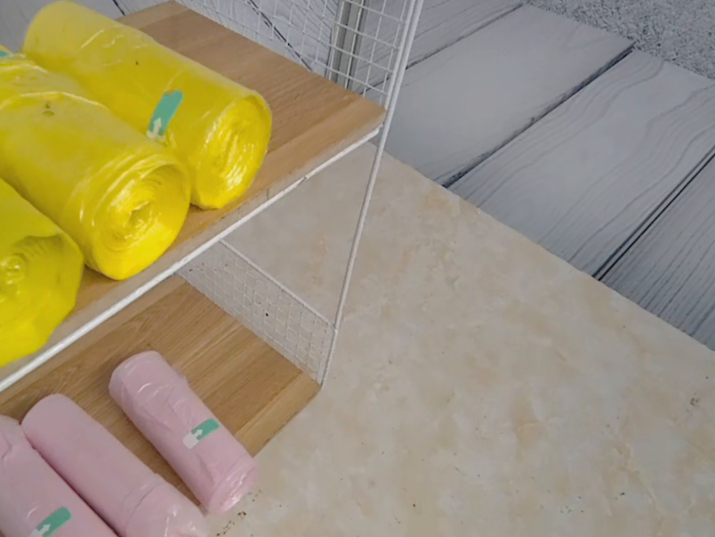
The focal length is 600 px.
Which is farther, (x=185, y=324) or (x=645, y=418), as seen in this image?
(x=645, y=418)

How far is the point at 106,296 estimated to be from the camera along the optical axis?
233 mm

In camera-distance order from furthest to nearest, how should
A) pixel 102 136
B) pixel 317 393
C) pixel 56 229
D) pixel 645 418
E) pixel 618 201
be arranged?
pixel 618 201
pixel 645 418
pixel 317 393
pixel 102 136
pixel 56 229

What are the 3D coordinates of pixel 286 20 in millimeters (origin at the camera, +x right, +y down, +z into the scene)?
(-92, -283, 753)

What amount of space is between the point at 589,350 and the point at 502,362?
0.102 meters

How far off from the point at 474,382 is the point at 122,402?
32.4 cm

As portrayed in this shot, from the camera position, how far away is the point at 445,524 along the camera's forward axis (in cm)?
47.1

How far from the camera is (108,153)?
218mm

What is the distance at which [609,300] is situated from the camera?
721mm

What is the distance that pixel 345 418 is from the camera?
1.696 ft

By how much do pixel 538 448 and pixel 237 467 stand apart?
0.914 ft

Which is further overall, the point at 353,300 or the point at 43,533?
the point at 353,300

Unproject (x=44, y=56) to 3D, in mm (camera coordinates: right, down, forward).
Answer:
(-151, -95, 274)

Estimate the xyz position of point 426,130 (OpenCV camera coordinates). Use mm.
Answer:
(84, -167, 836)

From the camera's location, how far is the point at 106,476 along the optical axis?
0.369 metres

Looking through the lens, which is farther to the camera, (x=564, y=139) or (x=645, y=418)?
(x=564, y=139)

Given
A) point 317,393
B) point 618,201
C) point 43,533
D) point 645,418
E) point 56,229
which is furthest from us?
point 618,201

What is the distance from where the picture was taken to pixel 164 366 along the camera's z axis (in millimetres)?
446

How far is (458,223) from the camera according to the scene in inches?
29.95

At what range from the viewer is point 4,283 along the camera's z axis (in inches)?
7.09

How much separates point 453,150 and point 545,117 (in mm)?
119

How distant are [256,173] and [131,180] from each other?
98 millimetres

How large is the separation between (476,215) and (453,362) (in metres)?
0.238
